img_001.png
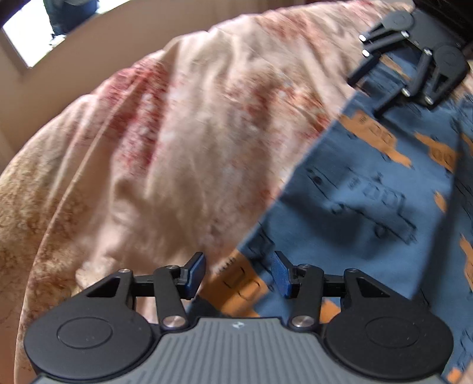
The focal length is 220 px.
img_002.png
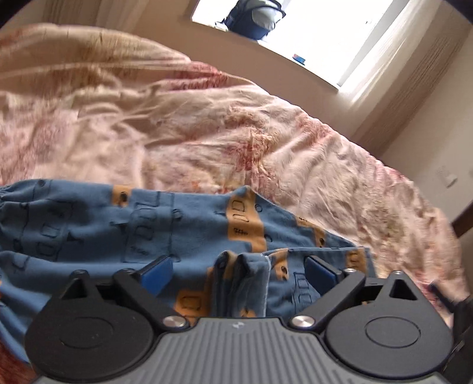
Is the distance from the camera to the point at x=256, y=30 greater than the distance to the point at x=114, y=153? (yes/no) Yes
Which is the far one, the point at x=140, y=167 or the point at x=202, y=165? The point at x=202, y=165
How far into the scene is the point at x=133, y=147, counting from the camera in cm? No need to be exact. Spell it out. Twenty-three centimetres
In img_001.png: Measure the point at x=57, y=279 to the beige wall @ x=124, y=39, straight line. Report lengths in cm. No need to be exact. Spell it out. One hundred thirty-three centimetres
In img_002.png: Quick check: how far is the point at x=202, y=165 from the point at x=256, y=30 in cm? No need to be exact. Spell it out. One hundred fifty-six centimetres
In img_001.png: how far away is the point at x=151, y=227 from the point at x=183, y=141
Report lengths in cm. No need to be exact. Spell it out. Seven centimetres
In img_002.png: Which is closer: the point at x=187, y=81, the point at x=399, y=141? The point at x=187, y=81
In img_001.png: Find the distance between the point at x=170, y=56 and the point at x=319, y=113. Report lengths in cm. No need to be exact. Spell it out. Twenty centimetres
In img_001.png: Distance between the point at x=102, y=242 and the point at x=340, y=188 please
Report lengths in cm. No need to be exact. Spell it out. Twenty centimetres
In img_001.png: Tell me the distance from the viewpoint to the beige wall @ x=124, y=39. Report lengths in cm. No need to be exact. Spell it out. Eighty-six centimetres
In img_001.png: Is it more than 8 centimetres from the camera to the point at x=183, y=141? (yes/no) Yes
